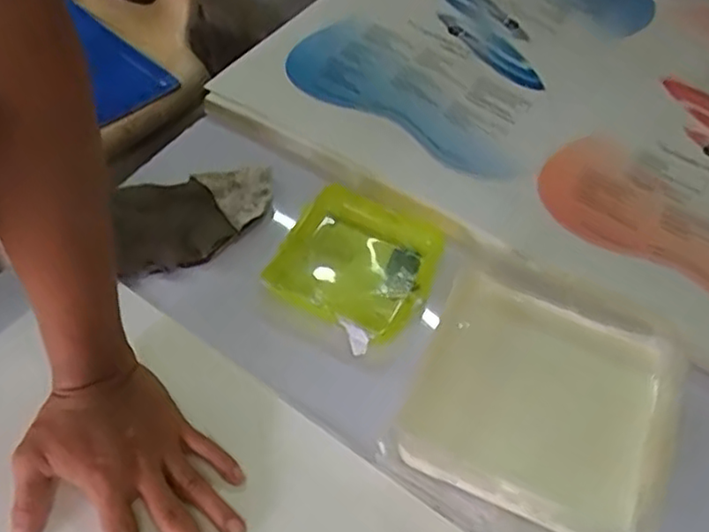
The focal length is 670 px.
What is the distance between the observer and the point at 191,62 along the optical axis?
3.563 feet

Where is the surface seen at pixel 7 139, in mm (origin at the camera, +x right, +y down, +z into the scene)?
(-183, -67, 355)

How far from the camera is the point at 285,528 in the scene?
47.7 cm

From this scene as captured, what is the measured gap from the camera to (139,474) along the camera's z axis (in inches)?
18.32

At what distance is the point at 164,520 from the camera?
0.458 m

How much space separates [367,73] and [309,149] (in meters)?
0.121

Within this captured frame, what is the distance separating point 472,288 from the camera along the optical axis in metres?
0.587

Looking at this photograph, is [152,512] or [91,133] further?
[152,512]

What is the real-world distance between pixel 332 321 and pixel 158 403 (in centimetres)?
15.6

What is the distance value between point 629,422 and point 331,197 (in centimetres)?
32.0

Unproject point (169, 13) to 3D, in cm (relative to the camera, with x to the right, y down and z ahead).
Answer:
(-30.1, -41.2, 109.8)

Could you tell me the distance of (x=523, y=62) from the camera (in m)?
0.743

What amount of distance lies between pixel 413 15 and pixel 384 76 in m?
0.104

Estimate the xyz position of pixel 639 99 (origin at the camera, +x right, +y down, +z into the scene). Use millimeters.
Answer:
(323, -188, 762)

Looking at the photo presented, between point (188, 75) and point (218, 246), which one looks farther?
point (188, 75)

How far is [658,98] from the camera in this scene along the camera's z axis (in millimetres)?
755

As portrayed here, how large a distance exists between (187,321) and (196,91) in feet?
1.983

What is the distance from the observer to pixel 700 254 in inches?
24.49

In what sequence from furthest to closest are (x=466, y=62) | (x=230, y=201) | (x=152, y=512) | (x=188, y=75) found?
(x=188, y=75) → (x=466, y=62) → (x=230, y=201) → (x=152, y=512)

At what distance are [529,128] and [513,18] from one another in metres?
0.160

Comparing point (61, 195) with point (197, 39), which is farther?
point (197, 39)

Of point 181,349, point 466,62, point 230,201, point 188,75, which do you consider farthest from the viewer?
point 188,75

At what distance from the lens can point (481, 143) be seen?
0.679 m
